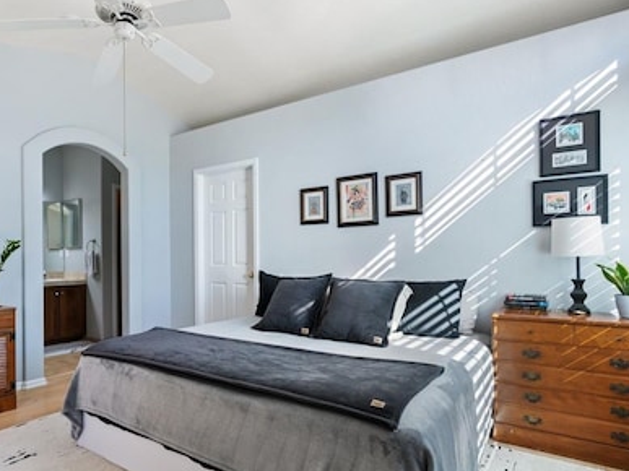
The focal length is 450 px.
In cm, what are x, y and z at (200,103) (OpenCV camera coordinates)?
(-133, -151, 507)

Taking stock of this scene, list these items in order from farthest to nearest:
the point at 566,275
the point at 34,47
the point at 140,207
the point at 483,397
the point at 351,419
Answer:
the point at 140,207
the point at 34,47
the point at 566,275
the point at 483,397
the point at 351,419

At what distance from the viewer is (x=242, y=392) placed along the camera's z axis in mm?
1960

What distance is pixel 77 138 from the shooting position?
168 inches

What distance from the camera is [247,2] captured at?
3452 mm

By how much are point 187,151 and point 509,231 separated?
3451mm

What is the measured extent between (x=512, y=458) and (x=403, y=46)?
3.07 meters

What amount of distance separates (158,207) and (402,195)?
9.42 feet

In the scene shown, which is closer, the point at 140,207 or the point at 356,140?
the point at 356,140

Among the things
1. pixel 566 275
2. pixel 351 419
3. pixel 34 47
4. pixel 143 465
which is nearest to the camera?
pixel 351 419

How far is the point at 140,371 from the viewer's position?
228 centimetres

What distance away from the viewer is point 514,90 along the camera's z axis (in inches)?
136

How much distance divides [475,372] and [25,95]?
4.31 meters

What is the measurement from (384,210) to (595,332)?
1716 millimetres

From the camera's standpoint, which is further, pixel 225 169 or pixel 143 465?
pixel 225 169

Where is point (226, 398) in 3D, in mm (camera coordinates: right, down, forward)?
(-404, 740, 1963)

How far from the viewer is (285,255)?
4.42 meters

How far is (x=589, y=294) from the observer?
10.5 ft

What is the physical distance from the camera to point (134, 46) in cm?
423

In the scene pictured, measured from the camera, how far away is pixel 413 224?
12.5ft

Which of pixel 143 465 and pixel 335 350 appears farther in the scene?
pixel 335 350

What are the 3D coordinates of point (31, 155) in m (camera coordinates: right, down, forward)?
(-2.66, -0.76, 3.90)

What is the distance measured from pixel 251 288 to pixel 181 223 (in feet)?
4.11
